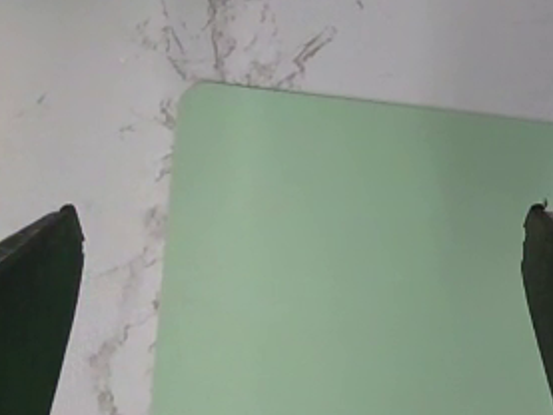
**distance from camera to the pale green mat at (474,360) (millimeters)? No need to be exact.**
276 millimeters

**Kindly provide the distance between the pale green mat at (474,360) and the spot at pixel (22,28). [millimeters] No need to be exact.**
209 millimeters

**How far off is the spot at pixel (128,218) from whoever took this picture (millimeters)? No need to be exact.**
303 millimeters

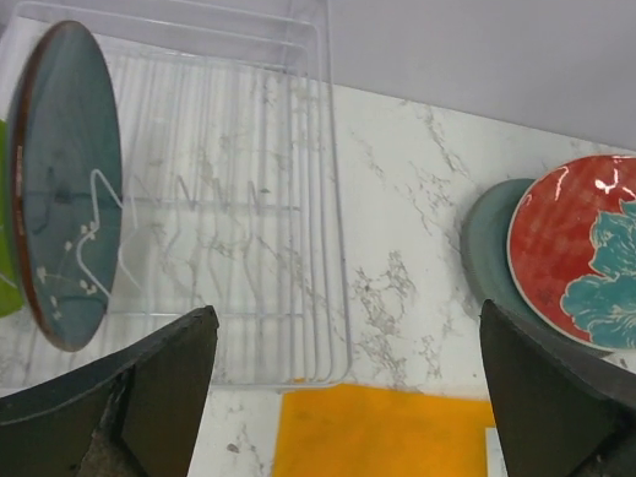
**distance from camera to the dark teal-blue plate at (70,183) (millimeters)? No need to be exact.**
327 millimeters

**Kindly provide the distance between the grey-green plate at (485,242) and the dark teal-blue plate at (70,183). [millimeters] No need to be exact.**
395 millimeters

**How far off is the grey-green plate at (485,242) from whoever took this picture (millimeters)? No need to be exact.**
514 millimeters

